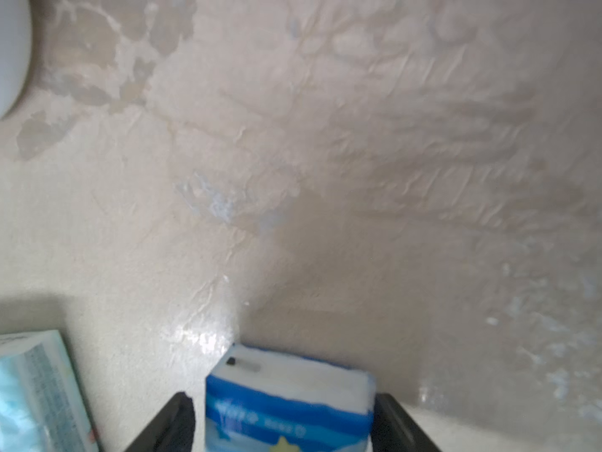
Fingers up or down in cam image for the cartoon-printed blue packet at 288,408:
up
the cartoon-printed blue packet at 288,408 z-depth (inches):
3.3
